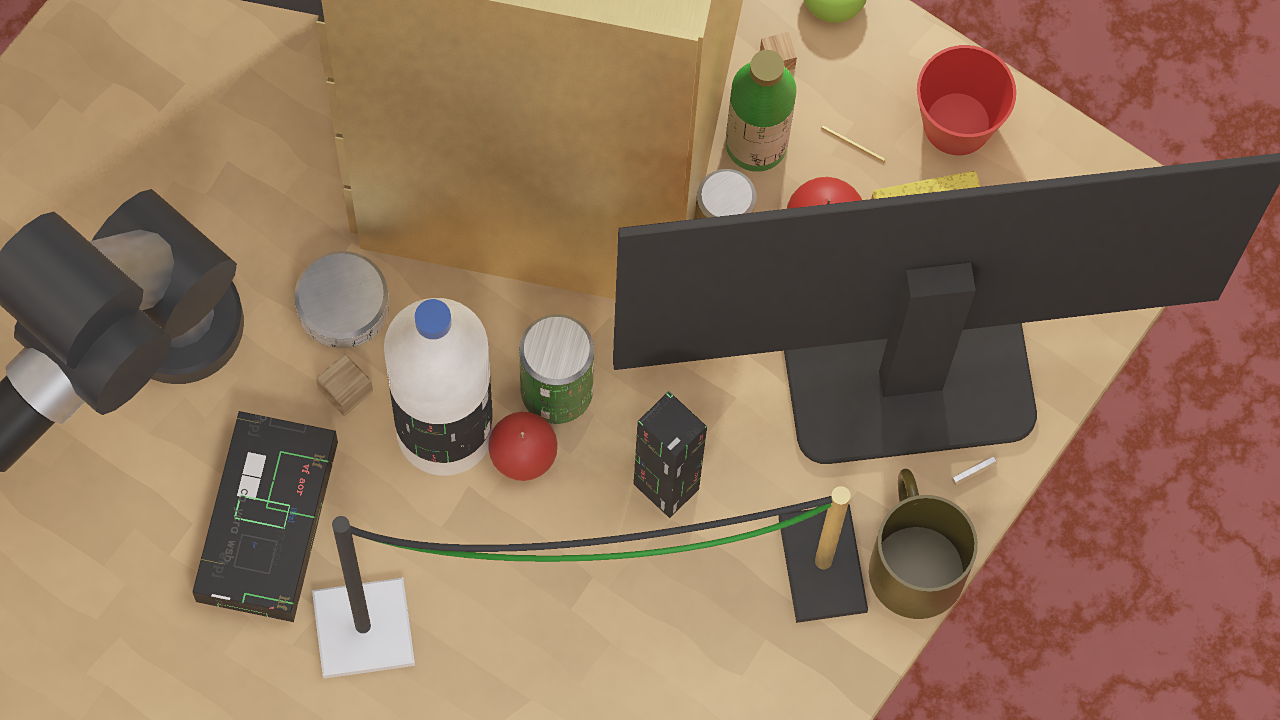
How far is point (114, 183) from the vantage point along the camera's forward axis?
3260 millimetres

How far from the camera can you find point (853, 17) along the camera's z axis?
10.920 feet

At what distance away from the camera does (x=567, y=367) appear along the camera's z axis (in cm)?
308.3

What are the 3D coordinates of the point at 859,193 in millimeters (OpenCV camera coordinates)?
(204, -155, 3272)

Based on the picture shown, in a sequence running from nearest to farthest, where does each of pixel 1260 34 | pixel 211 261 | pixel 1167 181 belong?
pixel 1167 181 < pixel 211 261 < pixel 1260 34

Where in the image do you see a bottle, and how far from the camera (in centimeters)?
(760, 112), 315.1 centimeters

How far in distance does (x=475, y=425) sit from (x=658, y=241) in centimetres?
34.3

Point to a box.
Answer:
[265, 516]

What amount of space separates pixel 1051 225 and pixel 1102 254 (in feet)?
0.339

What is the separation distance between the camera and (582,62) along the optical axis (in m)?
2.732

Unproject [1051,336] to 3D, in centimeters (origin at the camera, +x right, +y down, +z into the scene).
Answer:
(37.8, -2.2, 323.1)

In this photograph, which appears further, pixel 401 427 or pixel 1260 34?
pixel 1260 34

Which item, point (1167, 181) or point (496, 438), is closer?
point (1167, 181)

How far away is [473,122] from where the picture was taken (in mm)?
2895

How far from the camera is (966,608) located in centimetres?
409.8

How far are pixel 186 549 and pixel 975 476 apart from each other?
0.714m

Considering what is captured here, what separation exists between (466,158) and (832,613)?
53.1cm

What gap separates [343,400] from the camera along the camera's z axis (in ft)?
10.367

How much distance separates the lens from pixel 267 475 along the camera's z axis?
3136 mm
